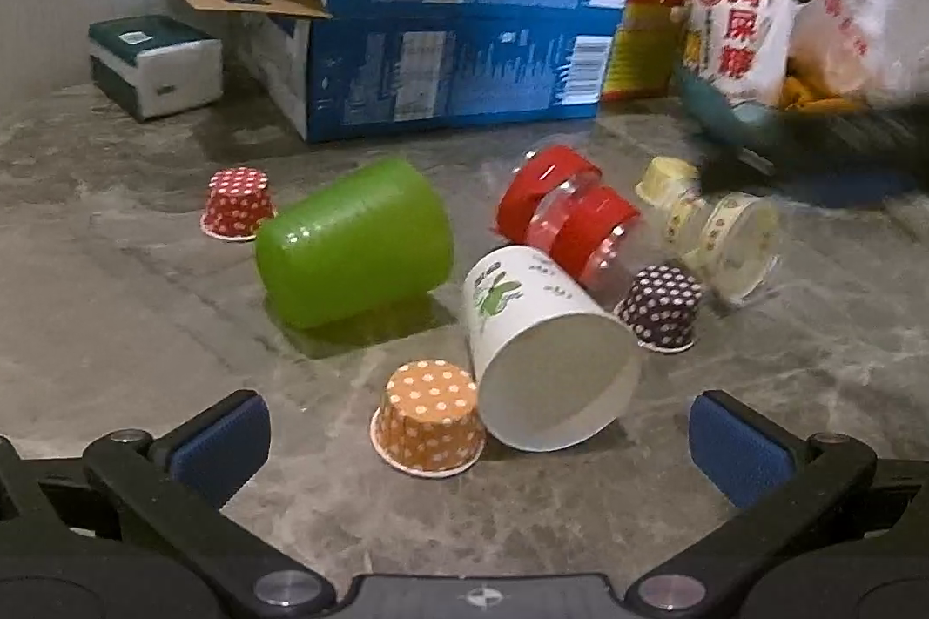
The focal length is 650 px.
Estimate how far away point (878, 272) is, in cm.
45.7
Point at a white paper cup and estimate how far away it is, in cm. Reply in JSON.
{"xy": [557, 366], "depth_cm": 25.2}
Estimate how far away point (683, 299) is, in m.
0.334
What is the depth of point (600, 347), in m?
0.253
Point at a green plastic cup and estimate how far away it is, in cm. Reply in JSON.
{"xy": [369, 240], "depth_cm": 29.7}
